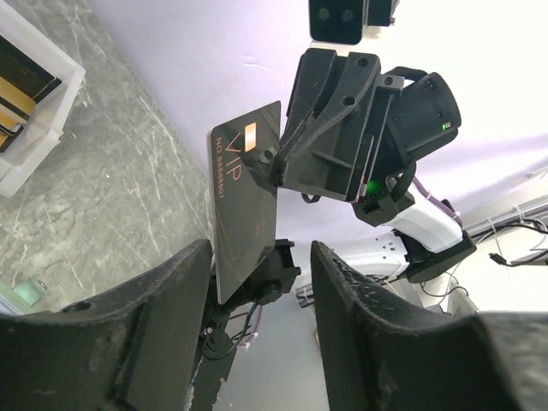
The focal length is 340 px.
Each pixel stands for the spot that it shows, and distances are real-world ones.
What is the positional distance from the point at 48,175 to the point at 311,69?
33.6 cm

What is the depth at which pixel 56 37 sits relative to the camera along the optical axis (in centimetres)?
50.6

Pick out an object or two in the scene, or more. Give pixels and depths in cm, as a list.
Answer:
- white tray [38, 107]: 39.1 cm

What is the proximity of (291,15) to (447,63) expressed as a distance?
315 millimetres

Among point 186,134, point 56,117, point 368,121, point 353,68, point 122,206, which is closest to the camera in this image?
point 353,68

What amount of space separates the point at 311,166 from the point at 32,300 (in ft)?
0.976

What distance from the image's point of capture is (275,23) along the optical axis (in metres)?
0.646

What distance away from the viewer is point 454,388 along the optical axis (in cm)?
4.2

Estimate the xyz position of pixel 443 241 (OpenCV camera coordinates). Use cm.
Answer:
(25.1, 4.9, 49.1)

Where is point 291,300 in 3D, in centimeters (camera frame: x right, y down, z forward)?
(4.7, 23.3, 84.8)

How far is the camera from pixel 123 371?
0.242 ft

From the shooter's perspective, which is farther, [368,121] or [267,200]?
[368,121]

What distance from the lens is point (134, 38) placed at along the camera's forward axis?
27.21 inches

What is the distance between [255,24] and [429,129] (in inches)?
19.32

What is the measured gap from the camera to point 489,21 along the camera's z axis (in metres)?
0.602

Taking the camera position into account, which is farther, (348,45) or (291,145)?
(348,45)

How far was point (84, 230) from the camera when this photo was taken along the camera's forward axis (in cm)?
40.0

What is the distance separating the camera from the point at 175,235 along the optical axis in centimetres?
55.1
